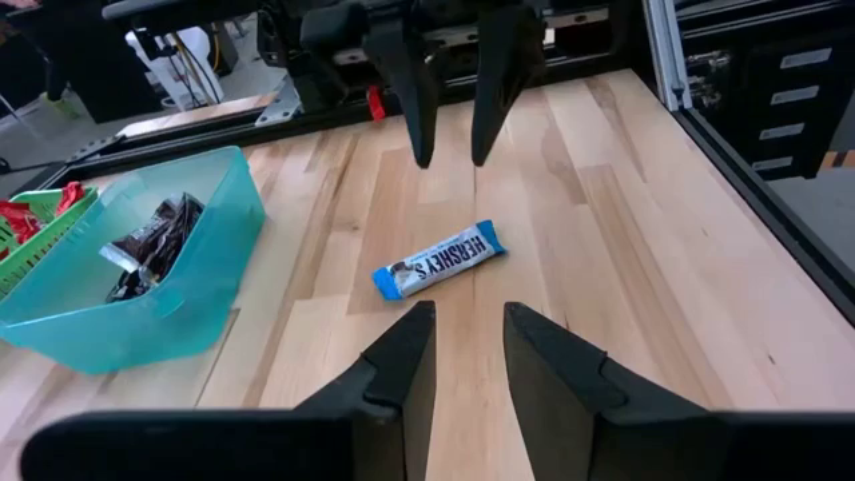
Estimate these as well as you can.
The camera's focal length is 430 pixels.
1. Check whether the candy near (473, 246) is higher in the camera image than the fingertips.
yes
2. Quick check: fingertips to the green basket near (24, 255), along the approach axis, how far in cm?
23.1
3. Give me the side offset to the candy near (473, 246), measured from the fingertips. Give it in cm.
1.8 to the right
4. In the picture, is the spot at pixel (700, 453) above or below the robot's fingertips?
below
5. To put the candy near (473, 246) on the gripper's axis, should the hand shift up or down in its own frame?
down
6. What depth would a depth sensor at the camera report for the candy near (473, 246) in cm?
29.7
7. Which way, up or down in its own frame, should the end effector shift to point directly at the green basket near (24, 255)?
down
